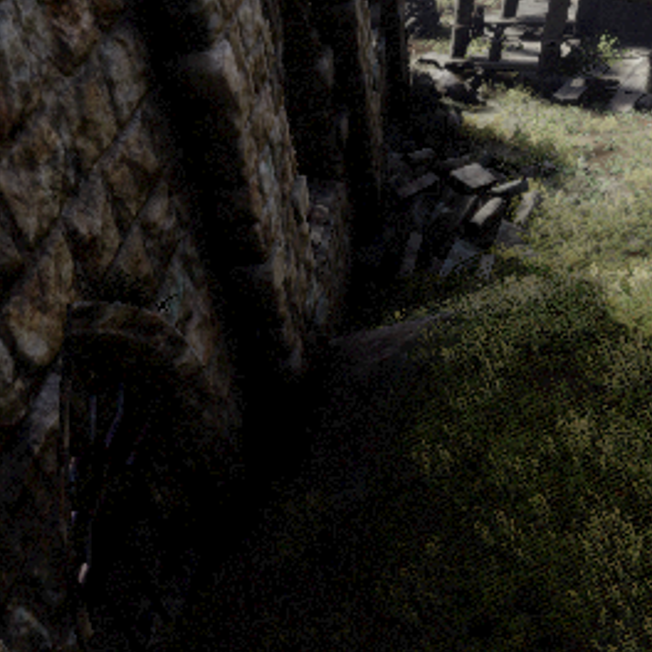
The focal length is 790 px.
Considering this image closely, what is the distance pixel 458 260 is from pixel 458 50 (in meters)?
8.70

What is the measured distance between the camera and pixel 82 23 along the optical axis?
3802mm

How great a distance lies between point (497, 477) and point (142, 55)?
3226 millimetres

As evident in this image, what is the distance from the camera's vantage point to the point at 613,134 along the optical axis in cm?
1472

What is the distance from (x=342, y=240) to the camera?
1055 cm

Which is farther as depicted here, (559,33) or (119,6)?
(559,33)

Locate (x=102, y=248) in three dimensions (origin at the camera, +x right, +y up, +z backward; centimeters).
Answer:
(-116, 41, -402)

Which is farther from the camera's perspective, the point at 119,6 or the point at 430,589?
the point at 430,589

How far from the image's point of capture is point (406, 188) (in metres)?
12.3

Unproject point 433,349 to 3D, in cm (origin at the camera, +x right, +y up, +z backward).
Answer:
(84, -17, -628)

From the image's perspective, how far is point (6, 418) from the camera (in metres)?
3.25

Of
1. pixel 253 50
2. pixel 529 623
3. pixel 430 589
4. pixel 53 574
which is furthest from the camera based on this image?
pixel 253 50

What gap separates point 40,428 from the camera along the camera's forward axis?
3498 mm

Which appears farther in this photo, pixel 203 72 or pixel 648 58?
pixel 648 58

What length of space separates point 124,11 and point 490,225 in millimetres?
8586

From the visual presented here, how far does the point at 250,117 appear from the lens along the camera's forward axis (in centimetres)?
541

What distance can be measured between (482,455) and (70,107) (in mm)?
3203

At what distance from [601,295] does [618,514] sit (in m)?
2.16

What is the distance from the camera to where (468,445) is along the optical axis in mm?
5082

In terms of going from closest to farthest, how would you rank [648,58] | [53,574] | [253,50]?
1. [53,574]
2. [253,50]
3. [648,58]

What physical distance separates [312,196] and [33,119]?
670 cm

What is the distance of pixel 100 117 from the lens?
3983 millimetres

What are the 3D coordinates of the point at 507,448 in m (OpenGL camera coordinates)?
(1.13, -0.75, -5.04)
